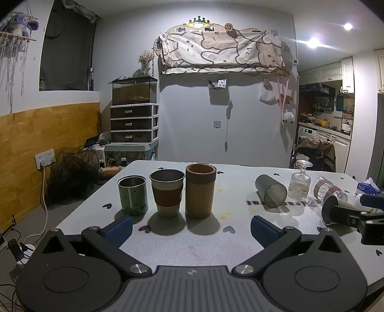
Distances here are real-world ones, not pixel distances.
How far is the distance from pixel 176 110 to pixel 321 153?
125.4cm

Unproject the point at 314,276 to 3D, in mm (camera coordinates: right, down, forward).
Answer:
(46, 38, 47)

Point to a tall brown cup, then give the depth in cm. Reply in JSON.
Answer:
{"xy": [200, 191], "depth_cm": 39.3}

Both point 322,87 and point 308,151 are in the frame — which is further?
point 322,87

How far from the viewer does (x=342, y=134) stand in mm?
1619

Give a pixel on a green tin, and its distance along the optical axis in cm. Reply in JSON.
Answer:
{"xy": [132, 195], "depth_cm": 40.1}

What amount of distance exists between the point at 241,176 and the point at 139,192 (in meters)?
0.420

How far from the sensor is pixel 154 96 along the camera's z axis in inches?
46.84

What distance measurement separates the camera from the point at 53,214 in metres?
0.674

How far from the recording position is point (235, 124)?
1289 millimetres

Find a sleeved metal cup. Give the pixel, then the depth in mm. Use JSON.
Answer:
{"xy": [167, 193], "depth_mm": 390}

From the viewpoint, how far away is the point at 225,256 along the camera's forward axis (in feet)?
1.001

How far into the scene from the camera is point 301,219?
1.330 feet

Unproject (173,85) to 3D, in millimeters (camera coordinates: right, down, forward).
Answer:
(-138, -674, 1225)

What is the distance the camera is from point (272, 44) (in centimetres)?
96.8

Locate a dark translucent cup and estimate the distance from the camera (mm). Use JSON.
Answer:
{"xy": [271, 194], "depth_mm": 450}

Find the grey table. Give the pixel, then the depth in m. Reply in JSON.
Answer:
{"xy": [192, 245], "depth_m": 0.338}

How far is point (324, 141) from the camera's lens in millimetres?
1220

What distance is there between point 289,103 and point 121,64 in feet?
4.494

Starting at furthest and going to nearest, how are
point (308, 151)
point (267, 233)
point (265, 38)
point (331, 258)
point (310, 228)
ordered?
point (308, 151) → point (265, 38) → point (310, 228) → point (267, 233) → point (331, 258)

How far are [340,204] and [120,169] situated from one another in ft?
3.755

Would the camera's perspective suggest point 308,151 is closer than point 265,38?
No
